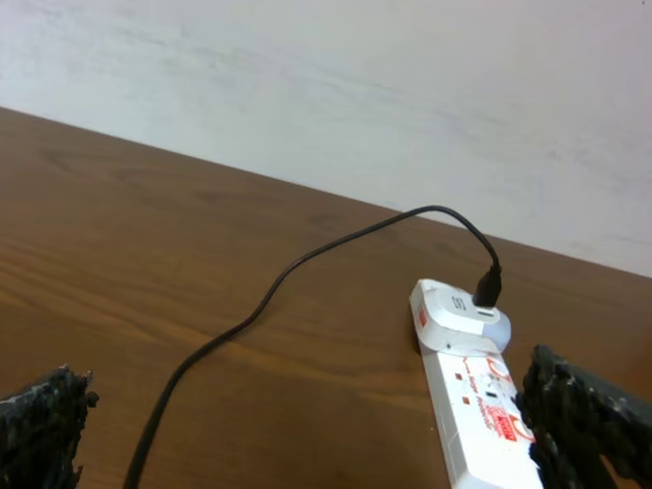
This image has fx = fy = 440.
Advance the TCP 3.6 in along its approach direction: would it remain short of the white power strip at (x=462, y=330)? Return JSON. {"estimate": true}
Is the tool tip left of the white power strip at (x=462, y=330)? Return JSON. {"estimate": true}
